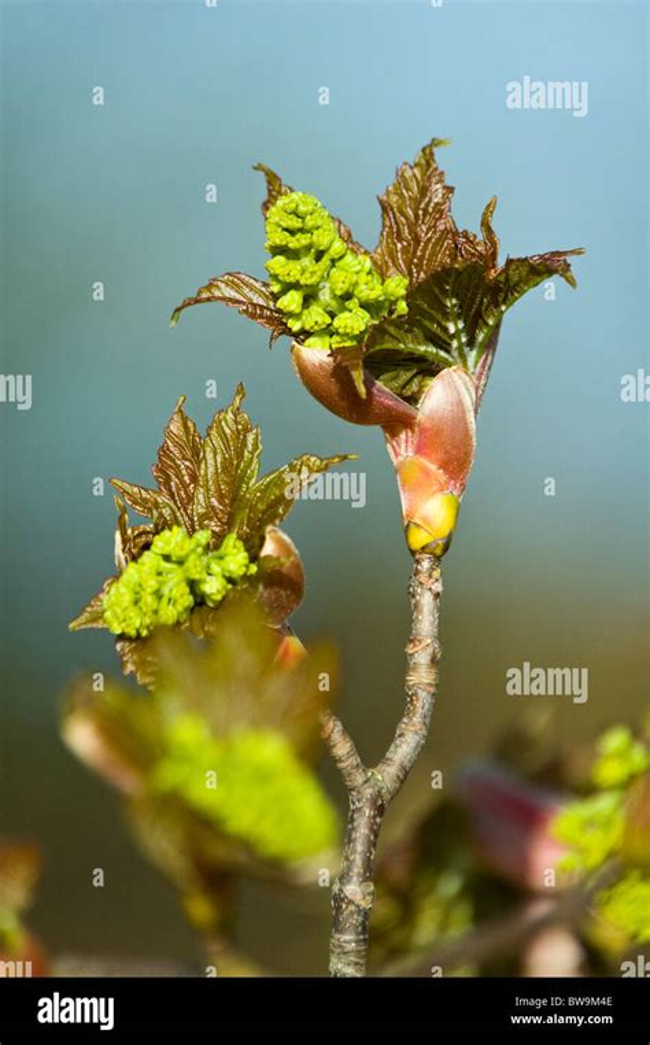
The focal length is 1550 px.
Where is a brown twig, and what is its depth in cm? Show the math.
Location: (380, 775)
Edge pixels: (331, 973), (434, 557)
Size in the image = √((434 − 331)² + (973 − 557)²) = 429 px
Physical size ≈ 5.9 cm
Distance = focal length × physical size / size in the image = 1550 × 5.9 / 429 = 21.3 cm
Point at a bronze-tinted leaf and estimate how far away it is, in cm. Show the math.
Location: (226, 469)
Edge pixels: (214, 539), (242, 386)
Size in the image = √((242 − 214)² + (539 − 386)²) = 156 px
Physical size ≈ 2.2 cm
Distance = focal length × physical size / size in the image = 1550 × 2.2 / 156 = 21.9 cm
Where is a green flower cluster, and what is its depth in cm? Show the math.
Location: (248, 789)
Edge pixels: (167, 741), (335, 841)
Size in the image = √((335 − 167)² + (841 − 741)²) = 196 px
Physical size ≈ 3.0 cm
Distance = focal length × physical size / size in the image = 1550 × 3.0 / 196 = 23.7 cm
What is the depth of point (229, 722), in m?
0.230
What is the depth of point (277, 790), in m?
0.242
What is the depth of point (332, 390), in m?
0.213
